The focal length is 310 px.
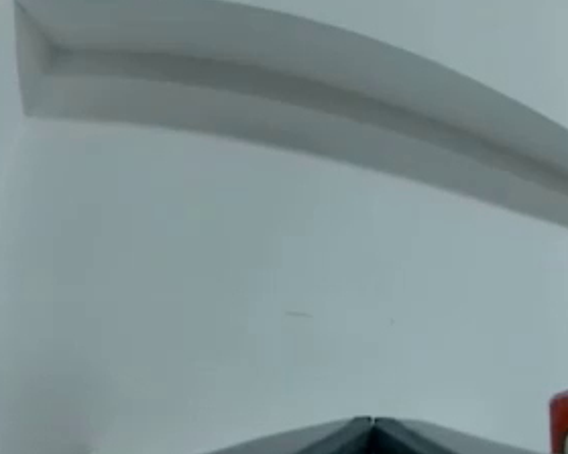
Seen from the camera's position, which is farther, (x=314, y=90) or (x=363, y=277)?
(x=314, y=90)

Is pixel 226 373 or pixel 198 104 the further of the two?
pixel 198 104

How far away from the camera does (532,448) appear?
467 mm

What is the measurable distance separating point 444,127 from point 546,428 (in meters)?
0.803

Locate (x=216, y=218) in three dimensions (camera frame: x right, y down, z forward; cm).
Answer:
(-11.0, -1.4, 52.3)

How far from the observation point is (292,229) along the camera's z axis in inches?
20.75

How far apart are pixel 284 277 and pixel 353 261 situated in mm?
123

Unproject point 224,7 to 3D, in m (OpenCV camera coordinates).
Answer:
(-0.104, -0.328, 0.436)

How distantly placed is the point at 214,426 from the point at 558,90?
942 millimetres

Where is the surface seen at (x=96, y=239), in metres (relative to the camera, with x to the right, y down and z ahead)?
(-0.310, 0.014, 0.505)

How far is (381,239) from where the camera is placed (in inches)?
21.06

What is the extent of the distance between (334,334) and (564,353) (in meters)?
0.627

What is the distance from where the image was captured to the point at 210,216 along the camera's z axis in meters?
0.523

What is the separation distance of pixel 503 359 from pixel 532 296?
0.169 metres

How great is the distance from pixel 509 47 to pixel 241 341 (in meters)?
0.749

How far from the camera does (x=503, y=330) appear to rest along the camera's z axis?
0.518m

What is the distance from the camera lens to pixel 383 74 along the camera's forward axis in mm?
505

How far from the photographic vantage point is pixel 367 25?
435mm

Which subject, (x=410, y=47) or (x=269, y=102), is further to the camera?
(x=269, y=102)

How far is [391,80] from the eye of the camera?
51.3 centimetres

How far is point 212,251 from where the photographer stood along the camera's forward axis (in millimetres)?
513
